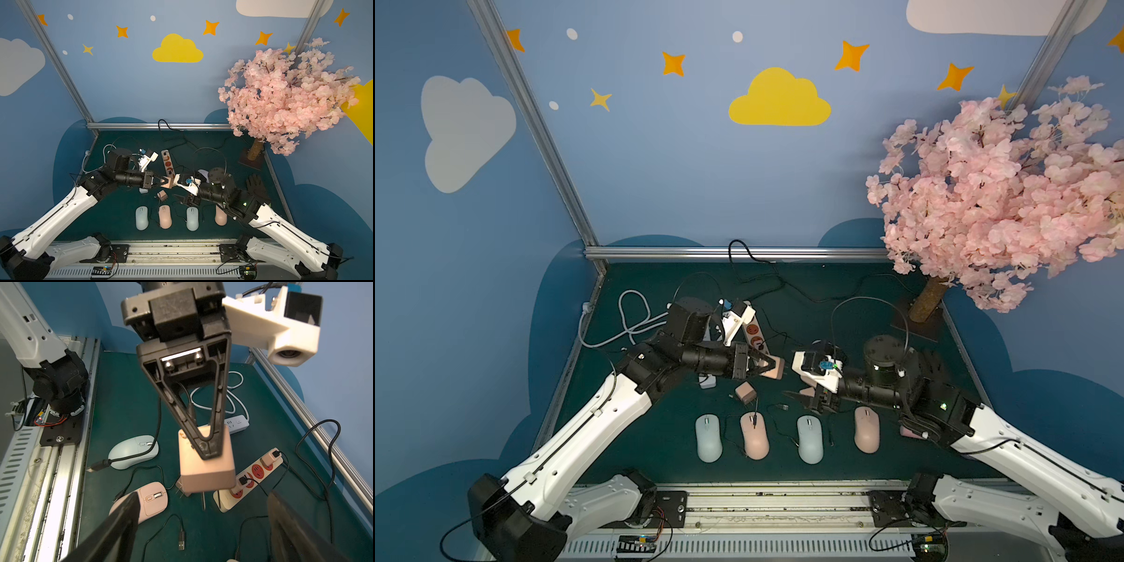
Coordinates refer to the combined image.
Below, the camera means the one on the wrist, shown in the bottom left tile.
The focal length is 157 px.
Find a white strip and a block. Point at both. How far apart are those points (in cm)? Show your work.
White strip: at (236, 422), depth ≈ 54.2 cm
Block: at (206, 471), depth ≈ 11.3 cm
Offset in the image plane ≈ 12.4 cm
Depth offset = 54.2 − 11.3 = 42.9 cm
Straight-line distance = √(offset in the image plane² + depth offset²) = √(12.4² + 42.9²) = 44.7 cm
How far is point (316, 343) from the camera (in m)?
0.129
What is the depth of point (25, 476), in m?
0.305
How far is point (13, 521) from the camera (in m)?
0.267
